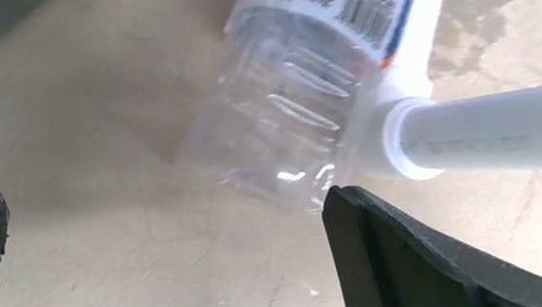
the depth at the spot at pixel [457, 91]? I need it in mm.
291 mm

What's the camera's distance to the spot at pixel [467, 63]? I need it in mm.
295 mm

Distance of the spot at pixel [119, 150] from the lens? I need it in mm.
226 mm

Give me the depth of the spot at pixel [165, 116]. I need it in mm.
234 mm

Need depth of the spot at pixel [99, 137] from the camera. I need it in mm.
223 mm

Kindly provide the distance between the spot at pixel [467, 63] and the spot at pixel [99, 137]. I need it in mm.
195 mm

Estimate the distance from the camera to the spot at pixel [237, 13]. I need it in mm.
199 mm

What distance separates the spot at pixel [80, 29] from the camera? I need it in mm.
222 mm

